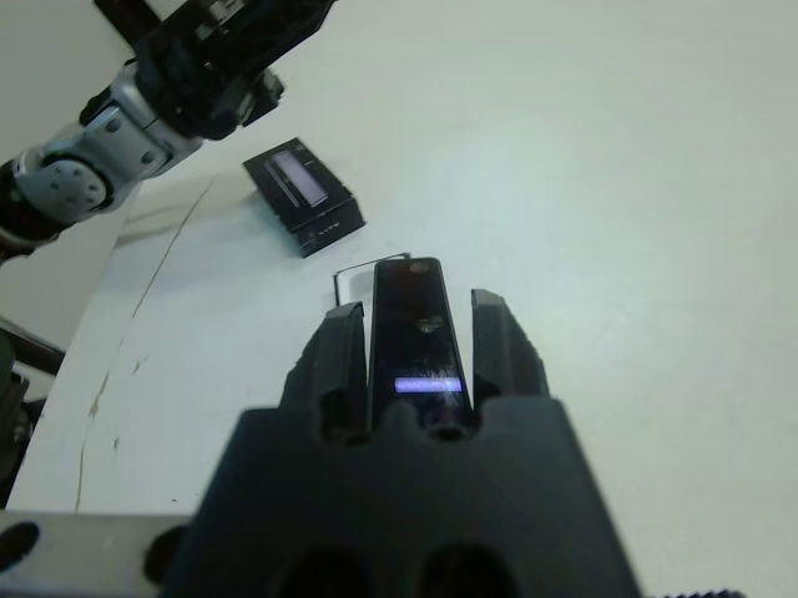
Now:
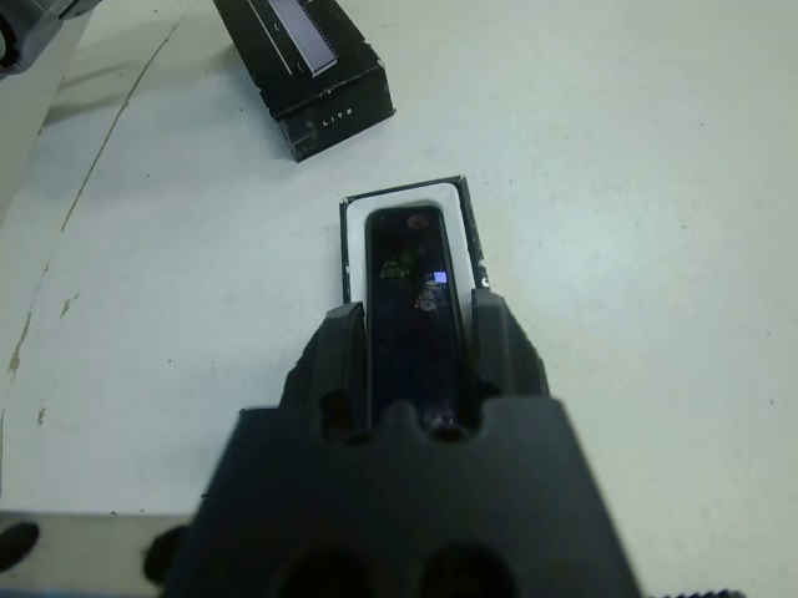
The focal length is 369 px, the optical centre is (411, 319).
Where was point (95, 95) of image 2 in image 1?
[154, 226]
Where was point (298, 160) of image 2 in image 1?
[304, 256]
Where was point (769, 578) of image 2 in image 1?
[631, 474]
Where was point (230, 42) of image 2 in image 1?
[254, 189]
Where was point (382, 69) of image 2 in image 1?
[354, 199]
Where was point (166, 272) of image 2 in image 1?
[213, 335]
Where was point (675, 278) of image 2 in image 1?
[546, 301]
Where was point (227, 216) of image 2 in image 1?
[256, 295]
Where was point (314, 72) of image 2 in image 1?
[312, 204]
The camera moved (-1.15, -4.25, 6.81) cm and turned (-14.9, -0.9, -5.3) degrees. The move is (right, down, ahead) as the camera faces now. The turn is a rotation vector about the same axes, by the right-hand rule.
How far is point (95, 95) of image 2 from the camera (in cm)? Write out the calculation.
In image 1: (154, 226)
Lens distortion: too large to triangulate
Depth: about 21.9 cm
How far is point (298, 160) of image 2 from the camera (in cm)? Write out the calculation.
In image 1: (304, 256)
Lens distortion: small
With the camera's turn undone = (304, 256) rotated by (14.9, 0.9, 5.3) degrees = (313, 140)
Parallax in y = 140 - 160 = -20 px
Pixels from centre = 140 - 319 = -179 px
Depth = (focal length * move down - pixels from centre * move ahead) / parallax = (369 * (-4.25) - (-179) * 6.81) / (-20) = (-1568.25 - (-1218.99)) / (-20) = -349.26 / (-20) = 17.5 cm
